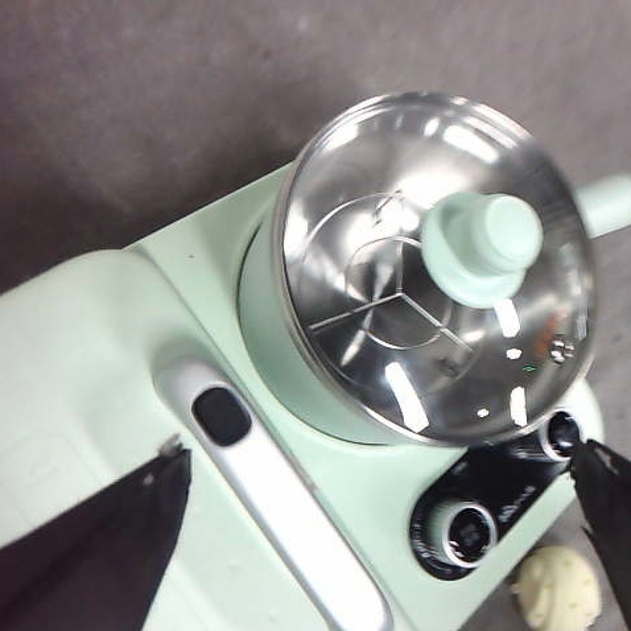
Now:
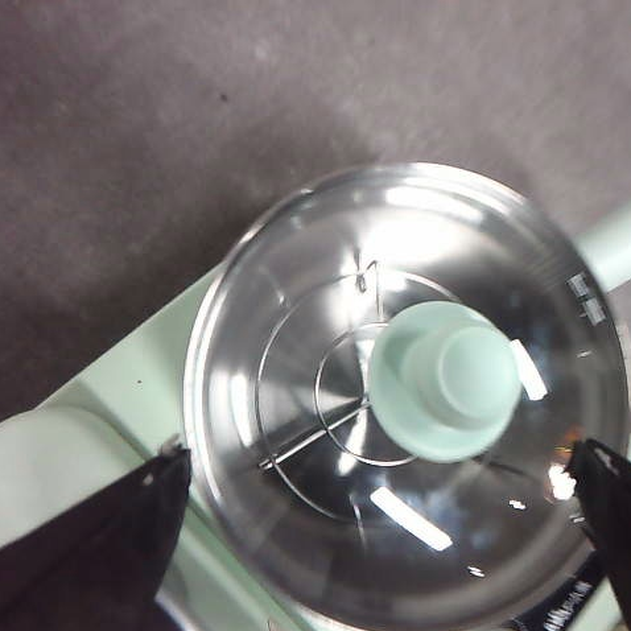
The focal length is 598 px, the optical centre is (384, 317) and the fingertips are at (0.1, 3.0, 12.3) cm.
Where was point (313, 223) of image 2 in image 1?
[369, 136]
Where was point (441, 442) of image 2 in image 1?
[472, 290]
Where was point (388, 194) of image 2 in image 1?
[428, 125]
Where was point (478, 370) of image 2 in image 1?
[511, 229]
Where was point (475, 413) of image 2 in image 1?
[506, 259]
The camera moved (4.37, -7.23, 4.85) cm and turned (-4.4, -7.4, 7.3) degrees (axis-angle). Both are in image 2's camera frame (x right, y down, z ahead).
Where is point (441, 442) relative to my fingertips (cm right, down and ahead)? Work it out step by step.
Same point in image 1: (472, 290)
Lens distortion: small
Corrected for the turn = (472, 290) rotated by (4.4, 7.4, -7.3) degrees = (546, 226)
Disparity in y = 226 − 442 = -216 px
Pixels from centre = 226 − 317 = -91 px
Depth = (focal length × move down − pixels from centre × move ahead) ÷ disparity = (598 × (-7.23) − (-91) × 4.85) ÷ (-216) = (-4323.54 − (-441.35)) ÷ (-216) = -3882.19 ÷ (-216) = 18.0 cm
Right of the camera = (x − centre x) × depth ÷ focal length = (441 − 384) × 18.0 ÷ 598 = 1.7 cm
Down from the camera = (y − centre y) × depth ÷ focal length = (442 − 317) × 18.0 ÷ 598 = 3.8 cm
Offset = (right, down, depth) − fingertips = (1.7, 3.8, 18.0) − (0.1, 3.0, 12.3) = (1.6, 0.8, 5.7) cm
Between the fingers? no
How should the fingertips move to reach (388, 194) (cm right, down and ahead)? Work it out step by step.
Same point in image 1: (428, 125)
Lens distortion: small
Corrected for the turn = (428, 125) rotated by (4.4, 7.4, -7.3) degrees = (480, 60)
Disparity in y = 60 − 194 = -134 px
Pixels from centre = 60 − 317 = -257 px
Depth = (focal length × move down − pixels from centre × move ahead) ÷ disparity = (598 × (-7.23) − (-257) × 4.85) ÷ (-134) = (-4323.54 − (-1246.45)) ÷ (-134) = -3077.09 ÷ (-134) = 23.0 cm
Right of the camera = (x − centre x) × depth ÷ focal length = (388 − 384) × 23.0 ÷ 598 = 0.2 cm
Down from the camera = (y − centre y) × depth ÷ focal length = (194 − 317) × 23.0 ÷ 598 = -4.7 cm
Offset = (right, down, depth) − fingertips = (0.2, -4.7, 23.0) − (0.1, 3.0, 12.3) = (0.1, -7.7, 10.7) cm
Between the fingers? no
